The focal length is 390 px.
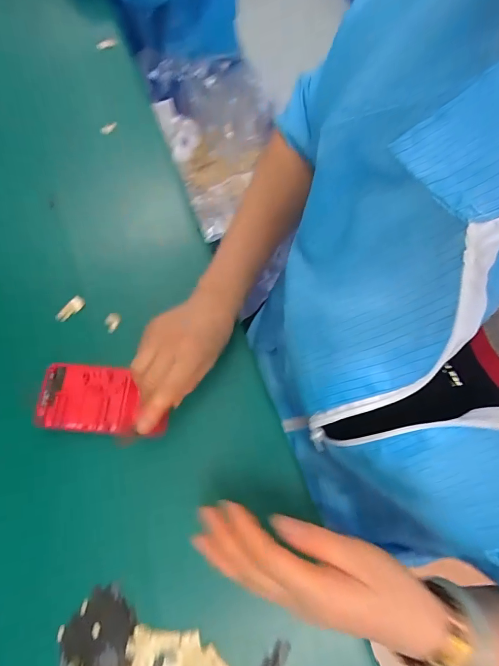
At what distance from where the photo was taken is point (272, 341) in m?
0.444

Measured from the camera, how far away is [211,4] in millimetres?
780

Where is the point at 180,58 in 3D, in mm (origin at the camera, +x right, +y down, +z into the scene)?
(-140, -558, 799)

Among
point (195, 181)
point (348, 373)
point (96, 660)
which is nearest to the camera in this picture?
point (348, 373)

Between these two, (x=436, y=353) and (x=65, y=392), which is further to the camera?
(x=65, y=392)

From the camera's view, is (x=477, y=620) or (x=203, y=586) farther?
(x=203, y=586)

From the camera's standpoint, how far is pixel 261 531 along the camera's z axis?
0.249 meters

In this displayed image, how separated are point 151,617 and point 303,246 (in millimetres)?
322

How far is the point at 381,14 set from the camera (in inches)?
9.23

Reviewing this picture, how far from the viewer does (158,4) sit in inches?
27.41

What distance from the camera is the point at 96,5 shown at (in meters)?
0.663

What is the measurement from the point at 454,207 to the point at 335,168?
87 mm

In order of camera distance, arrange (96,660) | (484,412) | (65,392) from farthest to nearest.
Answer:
(65,392), (96,660), (484,412)

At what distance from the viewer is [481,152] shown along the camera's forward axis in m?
0.184

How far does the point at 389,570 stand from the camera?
24.6 centimetres

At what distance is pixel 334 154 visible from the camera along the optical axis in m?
0.242

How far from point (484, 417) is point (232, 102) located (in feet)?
2.562

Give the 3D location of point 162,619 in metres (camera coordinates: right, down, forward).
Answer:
(-0.071, 0.233, 0.320)

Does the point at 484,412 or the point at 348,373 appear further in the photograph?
the point at 348,373

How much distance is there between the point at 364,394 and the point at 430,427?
0.039 metres

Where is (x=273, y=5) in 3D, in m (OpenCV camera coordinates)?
(0.061, -0.840, 1.007)

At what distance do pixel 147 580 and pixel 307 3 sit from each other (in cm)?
146.5

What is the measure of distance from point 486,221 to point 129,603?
1.221 ft
